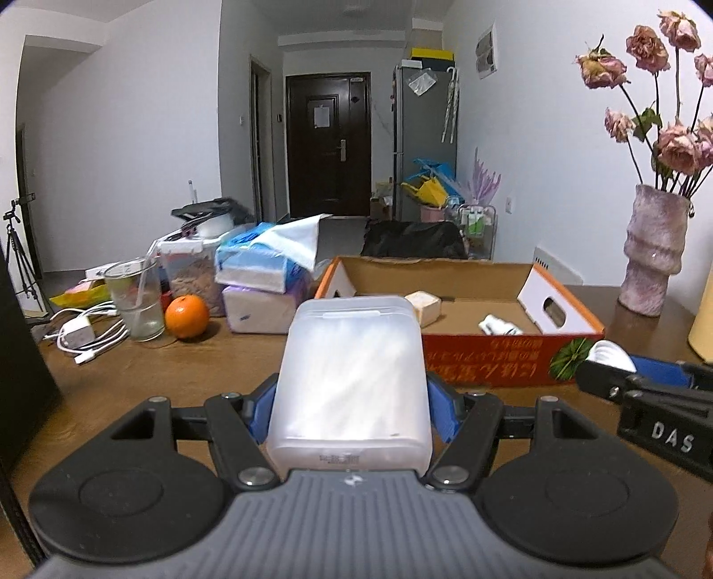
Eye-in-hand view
Judging from the image, how far is the spot at (x=526, y=44) from the spot at (x=452, y=235), in metres? Digits only.
Answer:
1.13
Report the depth value at the spot at (x=461, y=115). In metres, please. Digits only.
Answer:
2.42
Estimate the depth separation of the spot at (x=526, y=44) relative to the spot at (x=308, y=374). In metres, please. Digits only.
Answer:
1.03
Which one is more distant from the lens: the spot at (x=555, y=255) or the spot at (x=252, y=167)?
Answer:
spot at (x=252, y=167)
distance from camera to the spot at (x=452, y=235), in metres? Digits only.
Answer:
1.50
Work out how far the spot at (x=156, y=91) is from the camera's viewpoint. In metres, please. Digits only.
Answer:
2.01
What is the Euclidean distance between the spot at (x=156, y=91) and the spot at (x=555, y=255), in metres? Digits only.
Answer:
3.03
